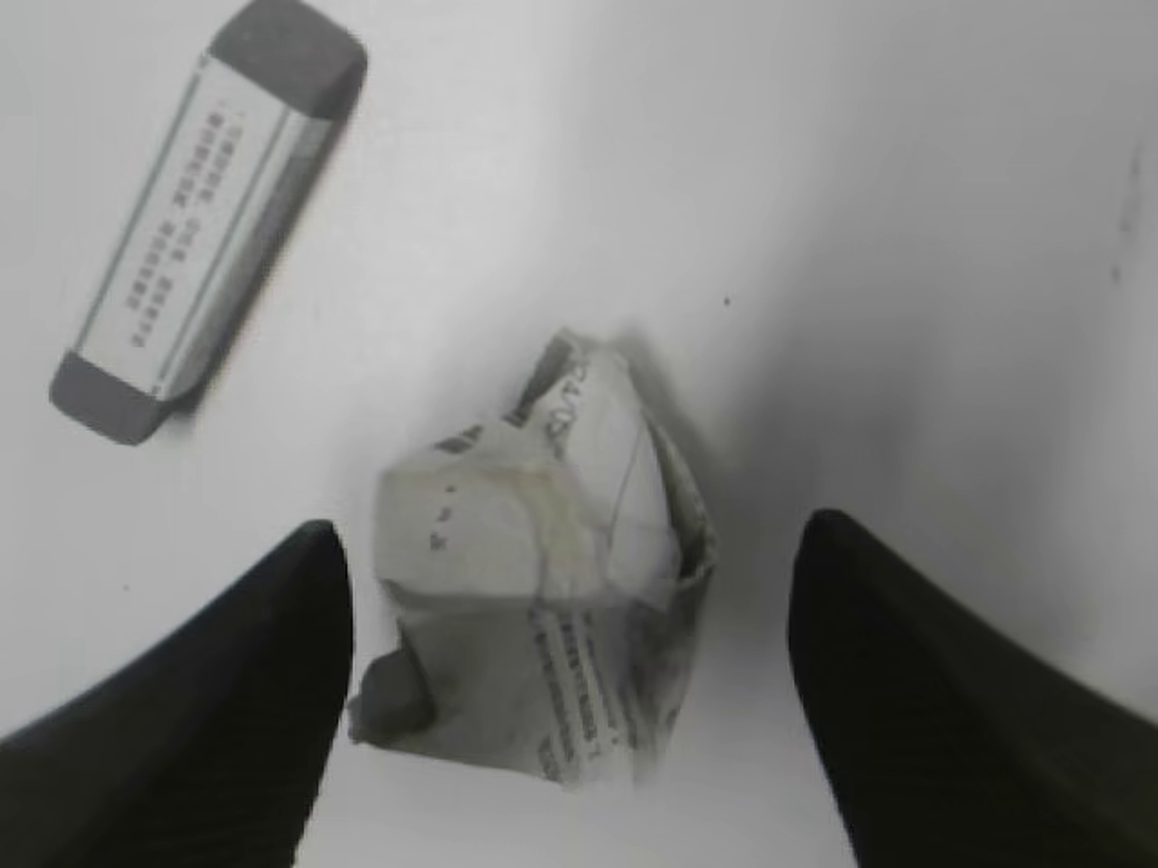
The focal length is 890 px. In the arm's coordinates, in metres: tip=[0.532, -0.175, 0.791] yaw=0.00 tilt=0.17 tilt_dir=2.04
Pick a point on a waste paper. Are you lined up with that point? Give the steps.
Waste paper: pixel (545, 599)
Going straight down, the gripper lands at: (573, 586)
Offset right in the image ≈ -0.002 m
Offset up in the image ≈ 0.006 m
Image right, in the arm's axes = (cos(yaw), sin(yaw)) = (cos(0.00), sin(0.00)) = (1.000, 0.000)
Image up, in the arm's axes = (-sin(yaw), cos(yaw)) = (0.000, 1.000)
Move = offset right × image right + offset up × image up = -0.002 × (1.000, 0.000) + 0.006 × (0.000, 1.000) = (-0.002, 0.006) m
New position = tip + move = (0.532, -0.175) + (-0.002, 0.006) = (0.530, -0.169) m
Distance to move = √((-0.002)² + 0.006²) = 0.006 m
Lined up (within 0.02 m)? 0.006 < 0.02, so yes
